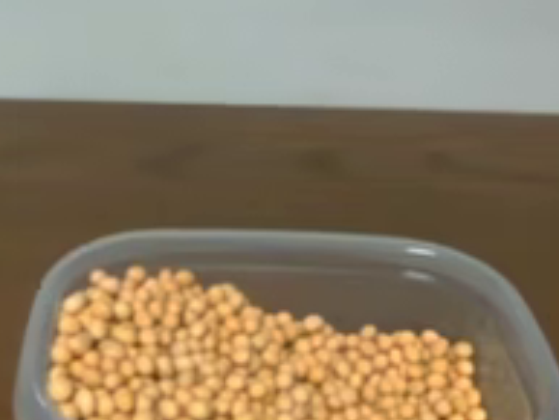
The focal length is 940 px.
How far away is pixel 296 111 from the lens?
628 millimetres

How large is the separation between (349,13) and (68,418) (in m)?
0.42

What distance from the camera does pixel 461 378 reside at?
0.32 meters

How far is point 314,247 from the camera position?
333mm

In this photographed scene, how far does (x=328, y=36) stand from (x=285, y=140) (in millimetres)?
81

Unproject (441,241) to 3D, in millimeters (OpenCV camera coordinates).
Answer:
(83, 17, 493)

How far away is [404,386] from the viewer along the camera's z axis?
310 millimetres

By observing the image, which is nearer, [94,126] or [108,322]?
[108,322]

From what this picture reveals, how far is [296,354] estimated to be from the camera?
1.008 ft

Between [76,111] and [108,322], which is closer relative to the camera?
[108,322]

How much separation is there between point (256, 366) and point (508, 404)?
3.12 inches

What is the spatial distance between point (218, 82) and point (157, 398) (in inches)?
14.96

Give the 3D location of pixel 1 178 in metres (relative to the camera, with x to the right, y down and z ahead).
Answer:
(-0.154, -0.017, 0.511)

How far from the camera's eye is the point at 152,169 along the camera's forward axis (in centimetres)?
53.5

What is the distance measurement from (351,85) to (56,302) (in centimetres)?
38.1

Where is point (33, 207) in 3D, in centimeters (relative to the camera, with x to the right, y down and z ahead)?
(-12.9, -0.1, 48.5)

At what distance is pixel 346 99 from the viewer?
2.096ft

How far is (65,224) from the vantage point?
47.3 centimetres

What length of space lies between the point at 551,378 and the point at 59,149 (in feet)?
1.15

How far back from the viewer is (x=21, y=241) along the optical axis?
0.46 meters
